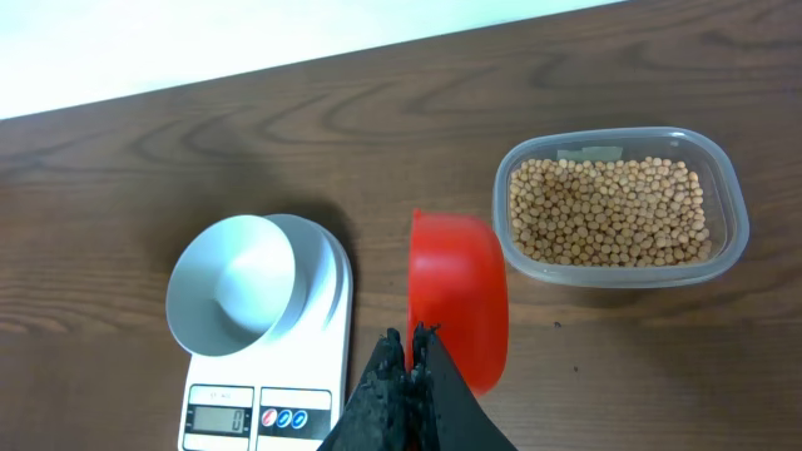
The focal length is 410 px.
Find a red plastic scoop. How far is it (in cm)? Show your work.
Position in the image: (458, 282)
Edges: (409, 301), (507, 305)
Apparent span = √((507 - 409)² + (305 - 301)²) = 98 px
Actual span ≈ 2.8 cm
Distance = focal length · actual span / apparent span = 410 · 2.8 / 98 = 11.7 cm
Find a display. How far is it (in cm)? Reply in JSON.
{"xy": [216, 419], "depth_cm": 35.5}
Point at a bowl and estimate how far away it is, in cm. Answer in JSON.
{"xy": [672, 143], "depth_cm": 30.1}
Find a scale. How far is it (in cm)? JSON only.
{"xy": [266, 390], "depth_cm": 35.1}
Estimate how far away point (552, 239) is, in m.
0.304
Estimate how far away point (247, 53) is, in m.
0.534
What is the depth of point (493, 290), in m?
0.113
